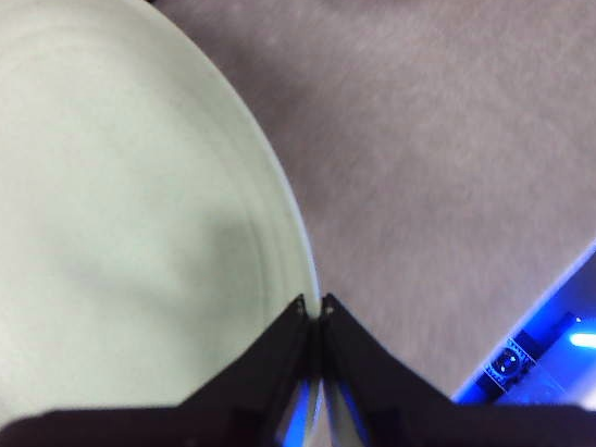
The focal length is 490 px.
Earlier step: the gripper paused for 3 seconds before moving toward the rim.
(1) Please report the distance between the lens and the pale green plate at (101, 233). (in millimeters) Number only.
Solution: 175
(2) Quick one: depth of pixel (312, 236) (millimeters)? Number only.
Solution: 295
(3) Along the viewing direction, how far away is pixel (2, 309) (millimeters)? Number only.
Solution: 196
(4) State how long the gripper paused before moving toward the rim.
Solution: 3 seconds
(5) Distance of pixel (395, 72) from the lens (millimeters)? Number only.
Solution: 302
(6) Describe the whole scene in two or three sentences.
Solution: A large, pale green round object that looks like a plate fills the left side of the view, resting over a brownish-grey surface. Dark gripper fingers reach in from the bottom and meet near the plate's edge. In the lower right corner, beyond the edge of the surface, there is a dark area lit with bright blue light.
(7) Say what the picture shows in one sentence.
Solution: The picture shows a close view of a gripper's dark fingers at the edge of a pale green, plate-like object above a brownish-grey surface.
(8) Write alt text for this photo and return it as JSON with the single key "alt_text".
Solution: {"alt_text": "Close-up of dark gripper fingers at the rim of a pale green plate over a brownish-grey surface, with blue light in the lower right corner."}
